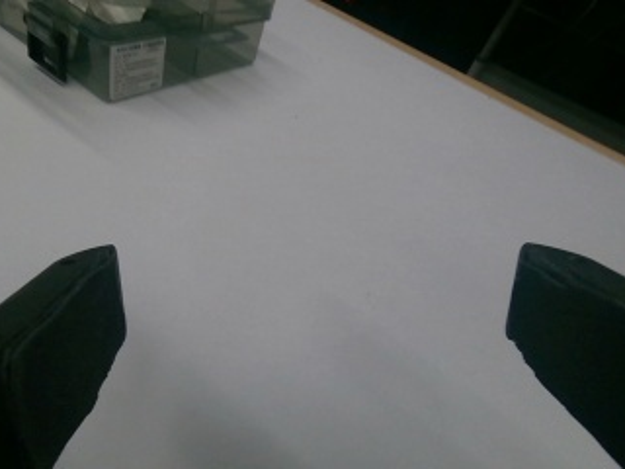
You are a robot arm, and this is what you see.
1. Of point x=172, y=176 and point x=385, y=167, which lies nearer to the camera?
point x=172, y=176
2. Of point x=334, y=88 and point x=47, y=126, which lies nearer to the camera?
point x=47, y=126
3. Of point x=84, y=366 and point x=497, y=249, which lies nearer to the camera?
point x=84, y=366
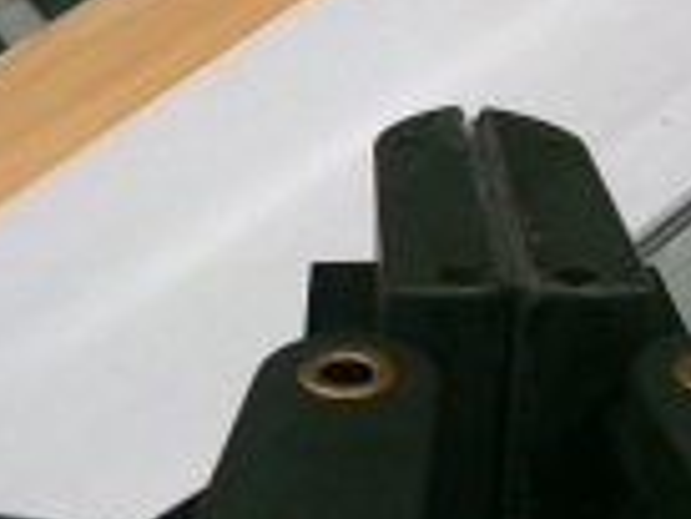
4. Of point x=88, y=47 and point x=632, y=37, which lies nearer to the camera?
point x=632, y=37
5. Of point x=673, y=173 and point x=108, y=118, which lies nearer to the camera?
point x=673, y=173
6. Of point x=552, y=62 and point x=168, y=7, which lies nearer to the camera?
point x=552, y=62
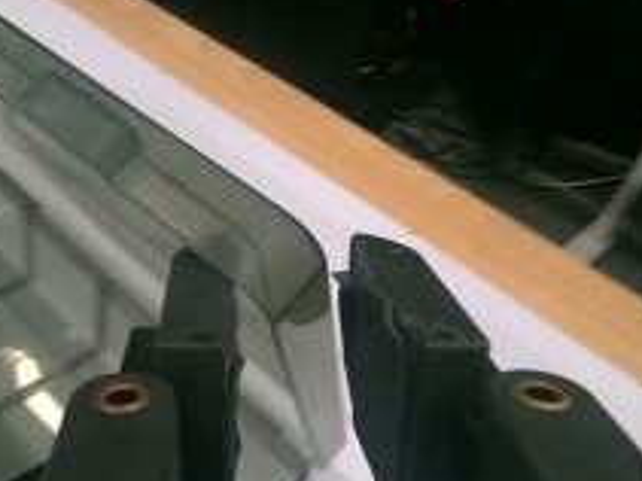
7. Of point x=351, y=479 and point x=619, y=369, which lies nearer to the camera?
point x=351, y=479
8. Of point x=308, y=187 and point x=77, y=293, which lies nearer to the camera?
point x=77, y=293
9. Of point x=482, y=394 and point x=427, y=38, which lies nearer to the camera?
point x=482, y=394
